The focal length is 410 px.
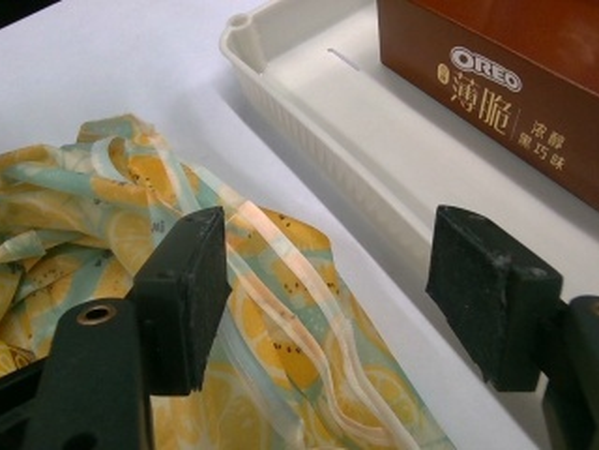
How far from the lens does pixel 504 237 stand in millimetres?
84

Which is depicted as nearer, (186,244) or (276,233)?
(186,244)

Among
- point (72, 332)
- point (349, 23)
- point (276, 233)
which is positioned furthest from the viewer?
point (349, 23)

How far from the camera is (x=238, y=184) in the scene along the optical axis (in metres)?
0.235

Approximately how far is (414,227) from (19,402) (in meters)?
0.131

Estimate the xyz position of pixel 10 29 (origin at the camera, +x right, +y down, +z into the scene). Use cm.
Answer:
(-28.3, -19.2, 40.0)

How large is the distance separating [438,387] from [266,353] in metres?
0.075

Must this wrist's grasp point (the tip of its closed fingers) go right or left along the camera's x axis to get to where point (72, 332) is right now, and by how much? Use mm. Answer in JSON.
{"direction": "left", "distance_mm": 47}

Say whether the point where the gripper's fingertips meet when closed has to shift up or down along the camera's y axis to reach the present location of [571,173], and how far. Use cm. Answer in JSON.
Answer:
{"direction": "up", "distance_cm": 3.2}

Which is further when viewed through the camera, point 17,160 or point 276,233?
point 17,160

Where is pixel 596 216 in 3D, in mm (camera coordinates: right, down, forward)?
(135, -4, 181)

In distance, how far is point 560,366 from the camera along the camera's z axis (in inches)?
2.70

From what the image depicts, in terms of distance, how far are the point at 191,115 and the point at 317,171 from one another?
106mm

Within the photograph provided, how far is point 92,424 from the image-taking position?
49 millimetres

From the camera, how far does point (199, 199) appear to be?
18.8 cm

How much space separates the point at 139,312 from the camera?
71 millimetres

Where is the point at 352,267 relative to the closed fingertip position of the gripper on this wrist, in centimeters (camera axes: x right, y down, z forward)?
(1.5, 1.2, 8.2)

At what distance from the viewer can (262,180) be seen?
234mm

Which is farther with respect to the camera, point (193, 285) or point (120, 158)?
point (120, 158)

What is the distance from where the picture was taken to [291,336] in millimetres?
151

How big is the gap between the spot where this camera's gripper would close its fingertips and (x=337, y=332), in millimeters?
38

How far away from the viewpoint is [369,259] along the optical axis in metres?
0.195

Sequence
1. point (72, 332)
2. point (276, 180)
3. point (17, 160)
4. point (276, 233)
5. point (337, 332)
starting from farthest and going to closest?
point (276, 180) → point (17, 160) → point (276, 233) → point (337, 332) → point (72, 332)

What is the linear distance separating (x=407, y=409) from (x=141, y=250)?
0.117 meters

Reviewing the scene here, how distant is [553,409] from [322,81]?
0.237 metres

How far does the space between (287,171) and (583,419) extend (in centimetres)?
18.9

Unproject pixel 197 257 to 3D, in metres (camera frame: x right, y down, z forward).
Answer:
(-0.020, 0.006, 0.079)
